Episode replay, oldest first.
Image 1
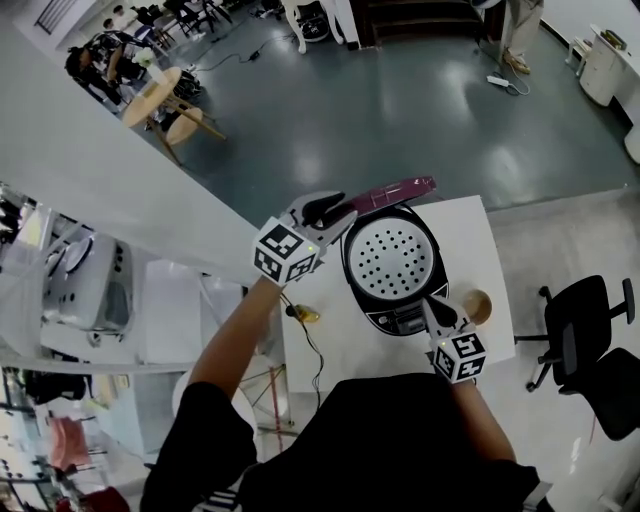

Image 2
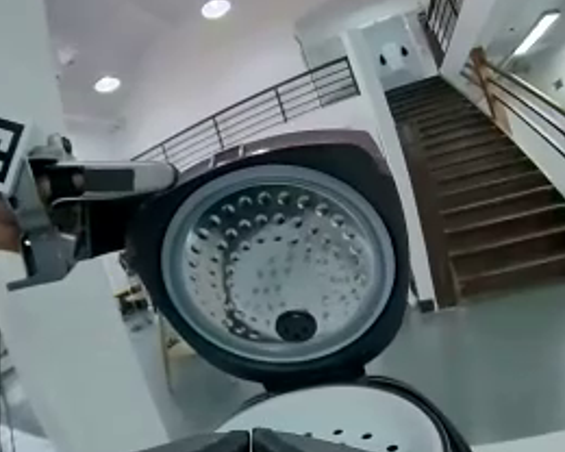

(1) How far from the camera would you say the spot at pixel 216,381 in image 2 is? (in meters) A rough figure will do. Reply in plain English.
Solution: Around 2.1 meters.
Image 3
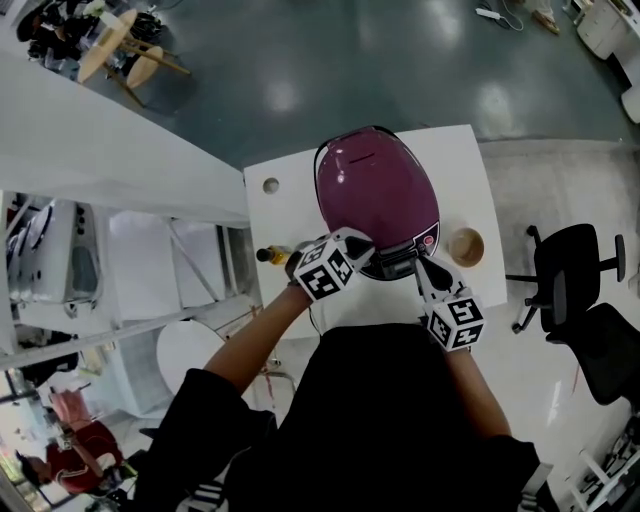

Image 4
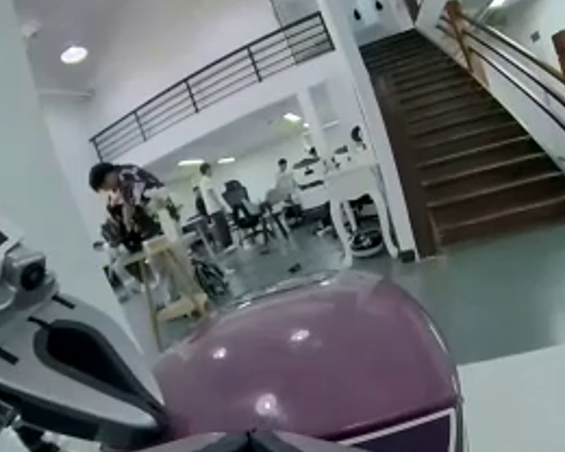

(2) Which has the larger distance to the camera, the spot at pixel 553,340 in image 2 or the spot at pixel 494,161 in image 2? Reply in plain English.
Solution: It's the spot at pixel 494,161 in image 2.
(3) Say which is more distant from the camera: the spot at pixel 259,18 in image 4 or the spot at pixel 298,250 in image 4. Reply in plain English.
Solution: The spot at pixel 259,18 in image 4 is the more distant one.
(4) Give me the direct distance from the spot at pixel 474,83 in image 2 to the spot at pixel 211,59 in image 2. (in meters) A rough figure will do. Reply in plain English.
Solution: Roughly 5.2 meters.
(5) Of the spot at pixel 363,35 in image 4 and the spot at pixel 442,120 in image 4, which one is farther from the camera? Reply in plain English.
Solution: The spot at pixel 363,35 in image 4 sits farther back.
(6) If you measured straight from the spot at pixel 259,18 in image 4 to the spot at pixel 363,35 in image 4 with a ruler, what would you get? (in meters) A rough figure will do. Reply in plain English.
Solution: Around 2.2 meters.
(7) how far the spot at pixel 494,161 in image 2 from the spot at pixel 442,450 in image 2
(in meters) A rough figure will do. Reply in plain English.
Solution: Roughly 3.7 meters.
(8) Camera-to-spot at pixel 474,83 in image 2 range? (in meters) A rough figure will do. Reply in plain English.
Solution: I'd estimate 4.0 meters.
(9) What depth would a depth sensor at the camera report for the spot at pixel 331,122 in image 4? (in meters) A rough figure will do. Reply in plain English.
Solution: 6.3 meters, roughly.
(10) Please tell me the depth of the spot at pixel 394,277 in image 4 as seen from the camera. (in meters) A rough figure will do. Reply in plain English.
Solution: The depth is 2.2 meters.
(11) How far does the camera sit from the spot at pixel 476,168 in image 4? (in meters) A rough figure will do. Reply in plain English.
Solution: It's roughly 2.7 meters from the lens.
